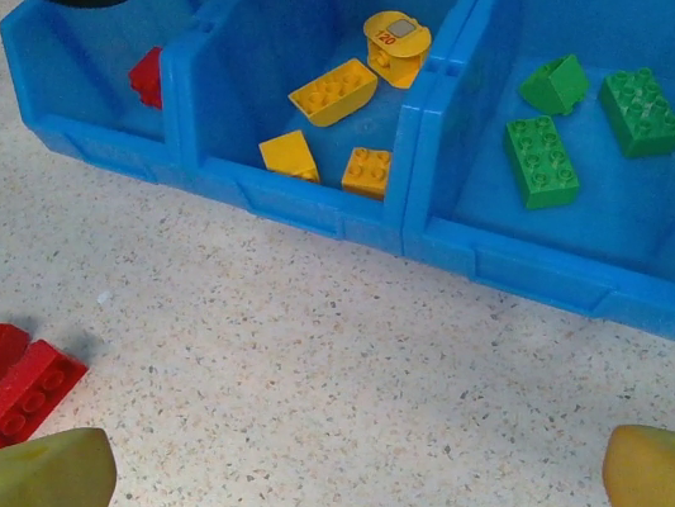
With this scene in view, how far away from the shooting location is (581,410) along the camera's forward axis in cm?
26.3

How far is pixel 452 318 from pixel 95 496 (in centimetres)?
24.3

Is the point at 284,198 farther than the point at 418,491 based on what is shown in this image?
Yes

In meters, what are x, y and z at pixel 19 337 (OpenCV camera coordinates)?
(-0.212, 0.056, 0.332)

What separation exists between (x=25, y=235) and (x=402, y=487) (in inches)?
13.47

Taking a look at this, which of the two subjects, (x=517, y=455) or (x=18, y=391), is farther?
(x=18, y=391)

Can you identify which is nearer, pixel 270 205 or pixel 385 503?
pixel 385 503

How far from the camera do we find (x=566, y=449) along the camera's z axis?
0.835 ft

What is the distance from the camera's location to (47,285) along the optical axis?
366mm

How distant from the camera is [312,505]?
26.1 centimetres

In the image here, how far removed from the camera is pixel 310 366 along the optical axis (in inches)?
11.87

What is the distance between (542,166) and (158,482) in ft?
0.998

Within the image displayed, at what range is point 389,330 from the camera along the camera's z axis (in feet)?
1.003

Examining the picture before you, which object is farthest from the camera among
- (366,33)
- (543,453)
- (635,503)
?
(366,33)

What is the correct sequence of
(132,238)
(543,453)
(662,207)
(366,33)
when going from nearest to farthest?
(543,453)
(662,207)
(132,238)
(366,33)

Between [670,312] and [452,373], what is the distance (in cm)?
11.5

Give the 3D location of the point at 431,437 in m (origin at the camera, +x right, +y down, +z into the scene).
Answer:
(0.052, 0.102, 0.269)

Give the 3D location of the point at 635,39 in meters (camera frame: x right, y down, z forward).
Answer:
(0.212, -0.152, 0.349)

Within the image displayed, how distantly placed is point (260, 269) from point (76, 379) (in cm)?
13.7

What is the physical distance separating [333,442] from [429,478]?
56mm

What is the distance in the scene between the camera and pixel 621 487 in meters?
0.086

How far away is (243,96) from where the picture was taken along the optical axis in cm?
34.7

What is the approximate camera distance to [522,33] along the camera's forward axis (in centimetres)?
38.4
